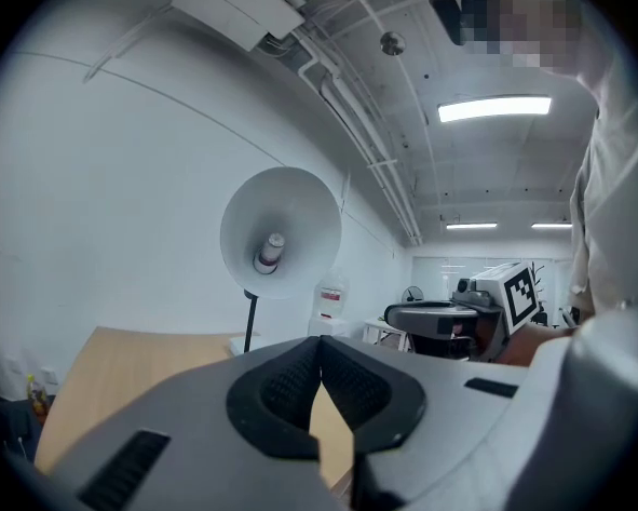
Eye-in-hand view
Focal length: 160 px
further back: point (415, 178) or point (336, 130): point (415, 178)
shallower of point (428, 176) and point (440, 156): point (440, 156)
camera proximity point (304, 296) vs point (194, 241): point (194, 241)
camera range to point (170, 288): 0.71 m
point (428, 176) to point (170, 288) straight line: 4.56 m
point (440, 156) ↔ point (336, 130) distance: 2.22 m
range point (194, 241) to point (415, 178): 4.23 m
